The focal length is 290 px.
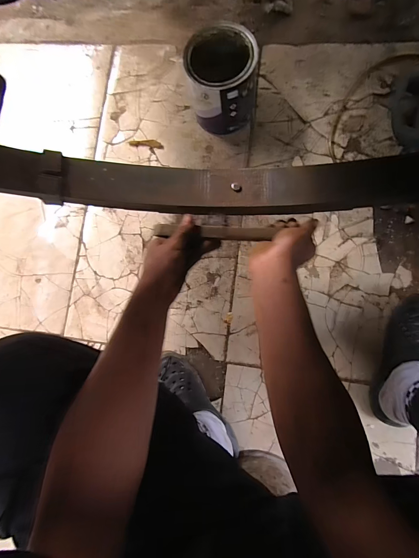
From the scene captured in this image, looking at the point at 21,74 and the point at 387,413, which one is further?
the point at 21,74

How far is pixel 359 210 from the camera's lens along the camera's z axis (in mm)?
659

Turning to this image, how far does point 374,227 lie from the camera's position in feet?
2.136

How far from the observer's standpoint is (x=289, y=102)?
2.262 ft

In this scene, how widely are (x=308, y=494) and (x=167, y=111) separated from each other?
0.799m

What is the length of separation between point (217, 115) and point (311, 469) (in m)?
0.654

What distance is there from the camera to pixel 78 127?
0.746 metres

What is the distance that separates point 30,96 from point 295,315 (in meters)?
0.802

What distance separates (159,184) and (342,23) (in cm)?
64.0

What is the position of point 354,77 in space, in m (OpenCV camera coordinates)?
(0.333, -0.463, 0.663)

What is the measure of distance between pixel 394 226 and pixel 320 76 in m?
0.391

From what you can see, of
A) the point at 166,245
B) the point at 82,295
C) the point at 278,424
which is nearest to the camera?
the point at 278,424

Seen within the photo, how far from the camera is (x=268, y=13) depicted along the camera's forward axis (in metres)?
0.707

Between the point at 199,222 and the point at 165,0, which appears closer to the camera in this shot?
the point at 199,222

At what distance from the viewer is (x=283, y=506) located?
0.369 meters

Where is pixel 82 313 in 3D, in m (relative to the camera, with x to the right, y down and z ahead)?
(-0.309, 0.084, 0.703)

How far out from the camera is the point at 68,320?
70.1 cm

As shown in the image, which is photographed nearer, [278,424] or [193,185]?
[278,424]

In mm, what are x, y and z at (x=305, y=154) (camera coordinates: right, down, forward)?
(225, -292, 679)

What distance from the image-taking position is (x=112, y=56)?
746mm

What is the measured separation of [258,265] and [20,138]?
0.670 meters

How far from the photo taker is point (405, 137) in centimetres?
63.2

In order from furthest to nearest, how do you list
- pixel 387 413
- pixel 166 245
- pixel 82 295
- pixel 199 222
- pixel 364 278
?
pixel 82 295 → pixel 364 278 → pixel 387 413 → pixel 199 222 → pixel 166 245
